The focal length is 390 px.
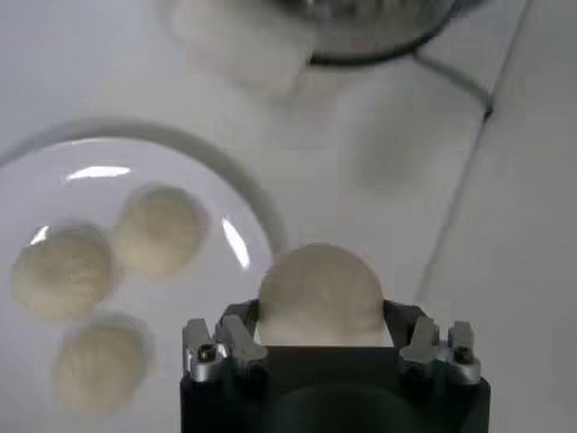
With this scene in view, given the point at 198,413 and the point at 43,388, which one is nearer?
the point at 198,413

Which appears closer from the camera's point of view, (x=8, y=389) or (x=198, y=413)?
(x=198, y=413)

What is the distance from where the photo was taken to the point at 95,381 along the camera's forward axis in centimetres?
43.2

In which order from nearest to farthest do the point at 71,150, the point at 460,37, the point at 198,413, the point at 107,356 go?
the point at 198,413
the point at 71,150
the point at 107,356
the point at 460,37

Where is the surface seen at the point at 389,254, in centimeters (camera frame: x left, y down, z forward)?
(-13.9, 5.3, 52.7)

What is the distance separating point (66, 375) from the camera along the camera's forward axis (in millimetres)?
424

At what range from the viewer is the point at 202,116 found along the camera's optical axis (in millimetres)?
447

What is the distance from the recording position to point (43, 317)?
41.6 centimetres

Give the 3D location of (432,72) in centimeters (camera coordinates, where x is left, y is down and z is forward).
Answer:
(-19.8, -19.7, 52.3)

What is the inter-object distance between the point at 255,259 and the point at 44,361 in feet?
0.81

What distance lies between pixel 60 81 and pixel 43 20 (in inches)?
2.37

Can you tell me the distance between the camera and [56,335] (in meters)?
0.42

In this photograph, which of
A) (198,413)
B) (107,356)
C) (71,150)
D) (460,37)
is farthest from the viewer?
(460,37)

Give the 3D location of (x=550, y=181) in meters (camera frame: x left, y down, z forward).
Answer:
(-0.316, -0.042, 0.451)

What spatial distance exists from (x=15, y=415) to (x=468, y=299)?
0.51 metres

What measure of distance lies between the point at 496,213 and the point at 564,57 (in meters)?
0.22

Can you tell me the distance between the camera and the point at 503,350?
17.38 inches

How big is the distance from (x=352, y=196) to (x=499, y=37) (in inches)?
12.95

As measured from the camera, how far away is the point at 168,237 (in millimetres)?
438

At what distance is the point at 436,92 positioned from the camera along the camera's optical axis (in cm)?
52.9

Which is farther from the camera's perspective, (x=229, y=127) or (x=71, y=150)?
(x=229, y=127)

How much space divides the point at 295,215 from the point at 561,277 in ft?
1.10

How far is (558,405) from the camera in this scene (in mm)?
469
